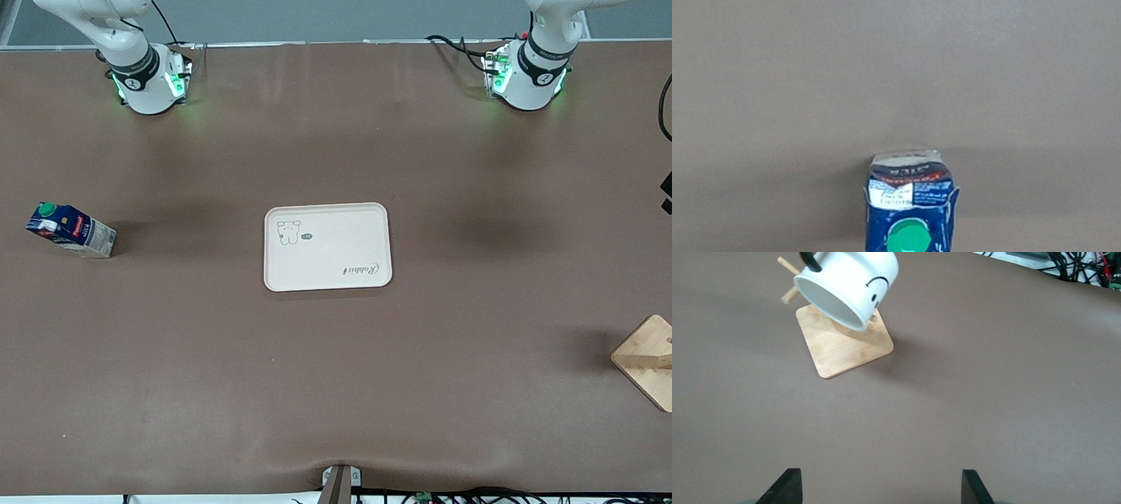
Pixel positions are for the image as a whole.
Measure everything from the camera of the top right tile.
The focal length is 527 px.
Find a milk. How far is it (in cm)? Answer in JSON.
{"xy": [911, 210], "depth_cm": 40.5}
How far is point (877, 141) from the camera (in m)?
0.599
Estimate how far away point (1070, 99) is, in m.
0.577
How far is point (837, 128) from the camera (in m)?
0.598
